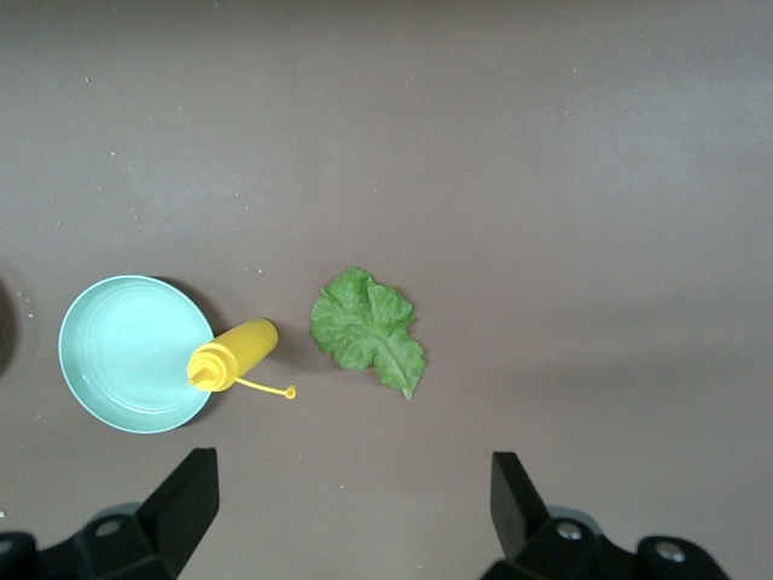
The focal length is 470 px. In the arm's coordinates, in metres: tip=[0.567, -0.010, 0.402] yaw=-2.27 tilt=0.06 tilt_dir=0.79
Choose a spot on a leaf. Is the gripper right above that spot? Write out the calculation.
Leaf: at (360, 317)
Where the gripper would land: (396, 306)
Gap right in the picture ≈ -0.042 m
Gap up in the picture ≈ -0.013 m
Picture right, in the arm's axes = (cos(yaw), sin(yaw)) = (cos(-2.27), sin(-2.27)) = (-0.644, -0.765)
Picture up, in the arm's axes = (-sin(yaw), cos(yaw)) = (0.765, -0.644)
Move = gap right × picture right + gap up × picture up = -0.042 × (-0.644, -0.765) + (-0.013) × (0.765, -0.644) = (0.017, 0.041) m
Target = tip + move = (0.567, -0.010) + (0.017, 0.041) = (0.584, 0.031) m
Distance to move = √(0.017² + 0.041²) = 0.044 m
Lined up (within 0.02 m)? 0.044 ≥ 0.02, so no
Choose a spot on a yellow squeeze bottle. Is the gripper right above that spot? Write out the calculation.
Yellow squeeze bottle: at (219, 365)
Where the gripper would land: (396, 306)
Gap right in the picture ≈ -0.158 m
Gap up in the picture ≈ -0.035 m
Picture right, in the arm's axes = (cos(yaw), sin(yaw)) = (cos(-2.27), sin(-2.27)) = (-0.644, -0.765)
Picture up, in the arm's axes = (-sin(yaw), cos(yaw)) = (0.765, -0.644)
Move = gap right × picture right + gap up × picture up = -0.158 × (-0.644, -0.765) + (-0.035) × (0.765, -0.644) = (0.075, 0.143) m
Target = tip + move = (0.567, -0.010) + (0.075, 0.143) = (0.642, 0.133) m
Distance to move = √(0.075² + 0.143²) = 0.161 m
Lined up (within 0.02 m)? 0.161 ≥ 0.02, so no
